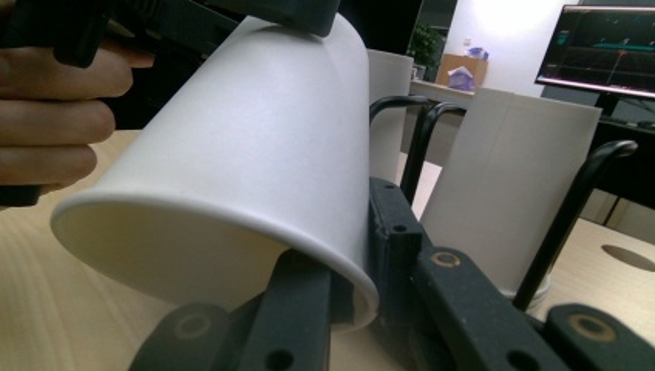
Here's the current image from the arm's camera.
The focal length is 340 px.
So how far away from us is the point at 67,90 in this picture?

0.13 m

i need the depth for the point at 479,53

2.24 m

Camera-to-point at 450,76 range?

2.12 m

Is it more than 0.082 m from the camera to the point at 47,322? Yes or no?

yes

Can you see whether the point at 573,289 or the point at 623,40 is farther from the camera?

the point at 623,40

